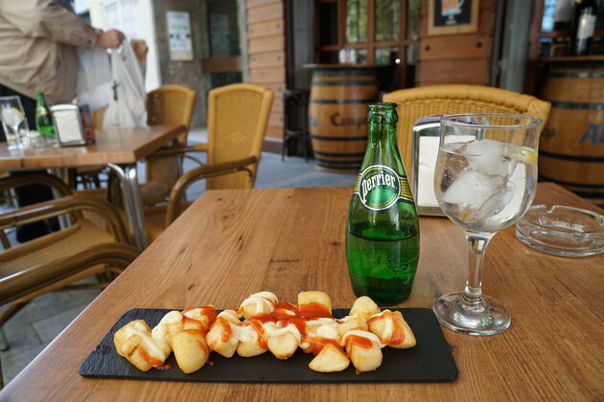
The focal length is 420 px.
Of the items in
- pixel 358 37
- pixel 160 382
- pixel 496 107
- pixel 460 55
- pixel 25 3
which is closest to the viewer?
pixel 160 382

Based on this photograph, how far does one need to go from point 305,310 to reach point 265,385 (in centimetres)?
9

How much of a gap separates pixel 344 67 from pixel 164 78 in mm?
5214

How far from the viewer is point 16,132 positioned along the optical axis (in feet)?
6.33

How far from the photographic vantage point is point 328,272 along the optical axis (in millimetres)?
621

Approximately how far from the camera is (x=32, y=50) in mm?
2086

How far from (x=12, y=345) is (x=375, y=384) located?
6.03 ft

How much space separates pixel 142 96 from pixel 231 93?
75 cm

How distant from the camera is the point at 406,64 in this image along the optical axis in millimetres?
4316

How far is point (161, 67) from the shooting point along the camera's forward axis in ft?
25.9

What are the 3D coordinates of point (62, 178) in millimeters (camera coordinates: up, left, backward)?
(116, 1228, -2178)

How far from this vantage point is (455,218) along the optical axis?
472 mm

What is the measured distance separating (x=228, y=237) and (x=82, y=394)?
0.41 meters

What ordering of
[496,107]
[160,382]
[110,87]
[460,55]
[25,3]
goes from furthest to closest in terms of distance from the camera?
[460,55], [110,87], [25,3], [496,107], [160,382]

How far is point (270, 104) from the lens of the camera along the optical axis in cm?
191

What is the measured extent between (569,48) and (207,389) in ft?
12.5

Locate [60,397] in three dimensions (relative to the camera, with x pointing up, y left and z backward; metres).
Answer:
(-0.18, 0.22, -0.38)

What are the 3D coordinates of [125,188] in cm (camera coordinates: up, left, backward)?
(5, 66, -158)

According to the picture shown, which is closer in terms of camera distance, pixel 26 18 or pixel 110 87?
pixel 26 18

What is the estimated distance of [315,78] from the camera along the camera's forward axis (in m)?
4.07

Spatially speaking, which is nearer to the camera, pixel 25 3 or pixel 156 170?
pixel 25 3

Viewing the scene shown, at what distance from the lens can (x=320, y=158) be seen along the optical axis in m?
4.36

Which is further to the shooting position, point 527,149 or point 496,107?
point 496,107
